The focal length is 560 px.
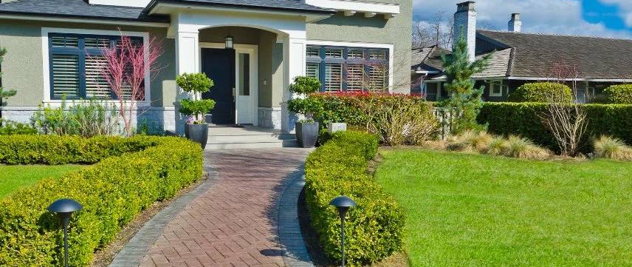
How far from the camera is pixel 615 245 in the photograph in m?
6.57

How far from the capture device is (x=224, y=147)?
14.4 m

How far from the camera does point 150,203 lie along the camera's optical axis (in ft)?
26.1

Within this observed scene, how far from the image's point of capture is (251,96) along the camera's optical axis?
17694 mm

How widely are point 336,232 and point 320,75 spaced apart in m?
12.7

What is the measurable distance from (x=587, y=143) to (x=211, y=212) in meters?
11.3

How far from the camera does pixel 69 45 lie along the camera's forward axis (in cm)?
1489

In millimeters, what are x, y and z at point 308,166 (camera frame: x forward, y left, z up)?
(8582, 108, -510)

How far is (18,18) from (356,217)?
12033 millimetres

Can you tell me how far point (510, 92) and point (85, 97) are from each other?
19.4 meters

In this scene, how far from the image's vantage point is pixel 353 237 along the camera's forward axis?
18.3ft

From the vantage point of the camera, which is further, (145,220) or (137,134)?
(137,134)

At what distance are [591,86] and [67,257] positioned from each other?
28082 millimetres

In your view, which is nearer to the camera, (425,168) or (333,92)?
(425,168)

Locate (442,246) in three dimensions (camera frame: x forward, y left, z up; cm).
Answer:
(627, -142, -127)

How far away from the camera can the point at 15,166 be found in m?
11.1

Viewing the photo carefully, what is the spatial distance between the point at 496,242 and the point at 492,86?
74.7 feet

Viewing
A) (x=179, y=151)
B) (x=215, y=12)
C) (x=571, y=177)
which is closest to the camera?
(x=179, y=151)

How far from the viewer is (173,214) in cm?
761

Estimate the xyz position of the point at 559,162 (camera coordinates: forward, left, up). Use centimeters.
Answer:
(1300, -564, -67)

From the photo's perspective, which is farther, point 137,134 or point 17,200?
point 137,134

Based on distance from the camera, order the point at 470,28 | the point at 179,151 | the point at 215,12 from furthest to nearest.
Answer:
the point at 470,28, the point at 215,12, the point at 179,151

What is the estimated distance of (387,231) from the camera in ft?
18.5
